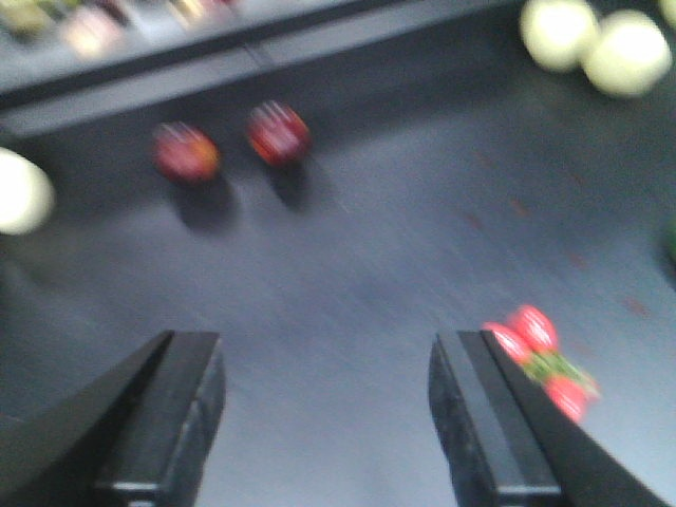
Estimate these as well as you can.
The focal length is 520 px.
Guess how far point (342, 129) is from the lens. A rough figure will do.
I'd estimate 62 cm.
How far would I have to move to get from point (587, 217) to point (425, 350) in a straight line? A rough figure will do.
About 22 cm apart.
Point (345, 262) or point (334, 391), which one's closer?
The closer one is point (334, 391).
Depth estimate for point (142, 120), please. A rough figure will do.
Roughly 62 cm from the viewpoint.
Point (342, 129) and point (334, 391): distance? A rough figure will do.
It comes to 33 cm.
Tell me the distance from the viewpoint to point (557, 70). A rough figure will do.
Roughly 66 cm from the viewpoint.
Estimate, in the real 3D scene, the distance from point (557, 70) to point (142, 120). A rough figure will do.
I get 51 cm.
